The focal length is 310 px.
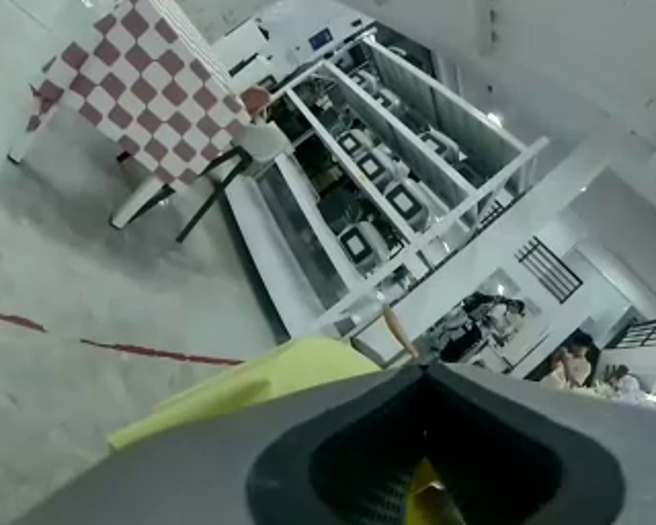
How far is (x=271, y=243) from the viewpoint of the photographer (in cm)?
264.3

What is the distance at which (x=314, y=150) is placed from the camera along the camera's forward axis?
389.0cm

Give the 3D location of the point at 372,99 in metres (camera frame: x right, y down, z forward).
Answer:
(0.295, -1.255, 2.173)

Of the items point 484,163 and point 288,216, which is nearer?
point 484,163

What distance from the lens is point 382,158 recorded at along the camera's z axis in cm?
218.9

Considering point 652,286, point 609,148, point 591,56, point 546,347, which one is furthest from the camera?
point 652,286

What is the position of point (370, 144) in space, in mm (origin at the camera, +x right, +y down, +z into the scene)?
(303, -922, 2301)

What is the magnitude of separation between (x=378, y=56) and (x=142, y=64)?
7.509 feet

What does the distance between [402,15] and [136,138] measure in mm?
3881

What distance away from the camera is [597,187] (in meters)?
4.449

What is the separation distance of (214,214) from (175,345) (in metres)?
1.405

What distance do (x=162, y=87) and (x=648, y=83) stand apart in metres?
2.854

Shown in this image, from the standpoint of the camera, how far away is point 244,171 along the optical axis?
63.06 inches

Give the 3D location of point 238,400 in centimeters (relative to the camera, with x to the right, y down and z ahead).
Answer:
(-11.5, 17.1, 38.9)

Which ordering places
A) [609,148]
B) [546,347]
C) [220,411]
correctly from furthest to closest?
[546,347] → [609,148] → [220,411]

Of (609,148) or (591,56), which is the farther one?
(609,148)

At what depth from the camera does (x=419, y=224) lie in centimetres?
199.0

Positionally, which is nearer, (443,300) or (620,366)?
(443,300)

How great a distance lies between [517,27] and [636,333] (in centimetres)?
690.1

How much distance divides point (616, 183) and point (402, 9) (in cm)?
483.6

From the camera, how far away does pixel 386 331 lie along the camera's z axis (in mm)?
2113

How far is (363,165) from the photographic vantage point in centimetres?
224.5

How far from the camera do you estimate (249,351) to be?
174.8 cm
